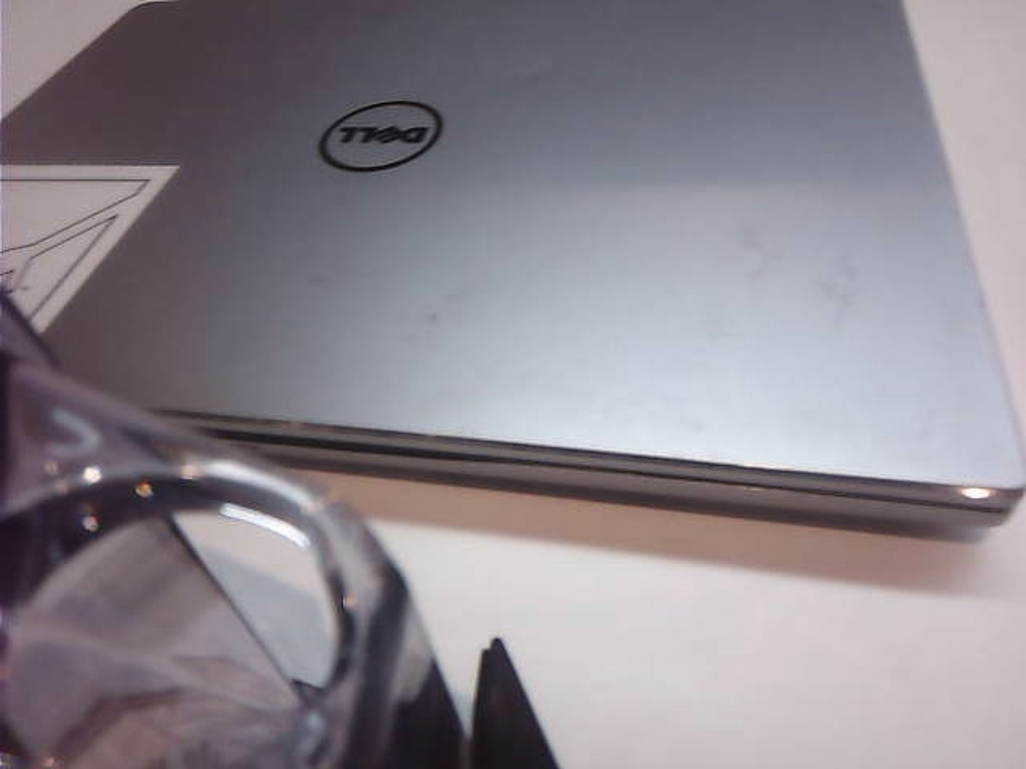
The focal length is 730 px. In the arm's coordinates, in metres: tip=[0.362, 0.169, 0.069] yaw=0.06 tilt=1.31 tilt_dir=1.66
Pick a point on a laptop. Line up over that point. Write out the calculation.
Laptop: at (632, 249)
Going straight down, the gripper lands at: (485, 733)
Offset right in the image ≈ 0.032 m
Offset up in the image ≈ 0.110 m
Image right, in the arm's axes = (cos(yaw), sin(yaw)) = (cos(0.06), sin(0.06)) = (0.998, 0.060)
Image up, in the arm's axes = (-sin(yaw), cos(yaw)) = (-0.060, 0.998)
Move = offset right · image right + offset up · image up = 0.032 · (0.998, 0.060) + 0.110 · (-0.060, 0.998) = (0.025, 0.112) m
New position = tip + move = (0.362, 0.169) + (0.025, 0.112) = (0.387, 0.281) m
Length of the move = √(0.025² + 0.112²) = 0.115 m
Already lined up (within 0.02 m)? 0.115 ≥ 0.02, so no
